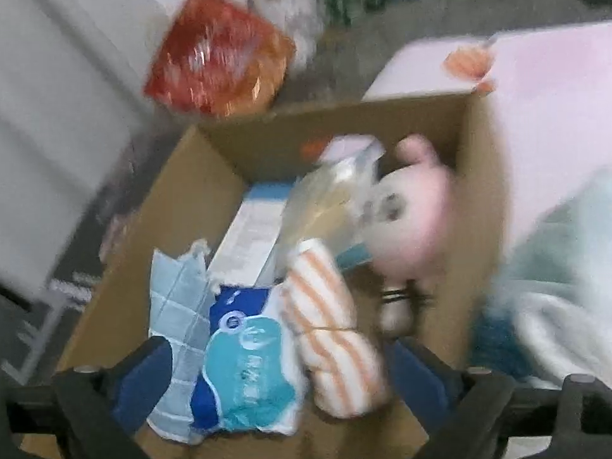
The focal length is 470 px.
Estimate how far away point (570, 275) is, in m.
0.21
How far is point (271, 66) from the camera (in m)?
1.40
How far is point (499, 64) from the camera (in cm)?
46.0
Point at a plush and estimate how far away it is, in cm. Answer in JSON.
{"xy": [405, 218], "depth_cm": 30.6}
